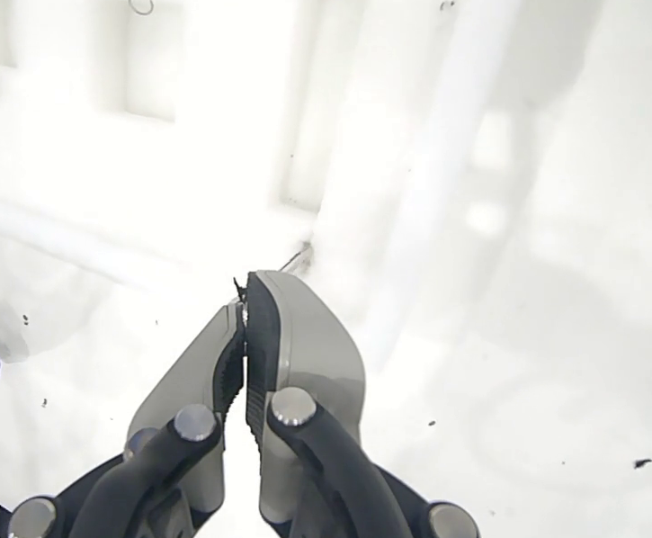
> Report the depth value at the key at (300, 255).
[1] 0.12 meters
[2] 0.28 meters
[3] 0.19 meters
3
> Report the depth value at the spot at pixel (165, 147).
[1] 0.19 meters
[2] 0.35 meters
1
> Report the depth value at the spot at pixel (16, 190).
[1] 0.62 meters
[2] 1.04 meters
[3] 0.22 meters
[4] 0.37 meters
3
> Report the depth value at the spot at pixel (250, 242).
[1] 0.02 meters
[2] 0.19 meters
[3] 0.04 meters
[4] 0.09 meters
2
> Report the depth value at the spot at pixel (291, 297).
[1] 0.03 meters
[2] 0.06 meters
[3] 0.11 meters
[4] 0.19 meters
3
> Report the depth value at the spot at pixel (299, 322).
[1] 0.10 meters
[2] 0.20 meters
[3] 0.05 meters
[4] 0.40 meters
1
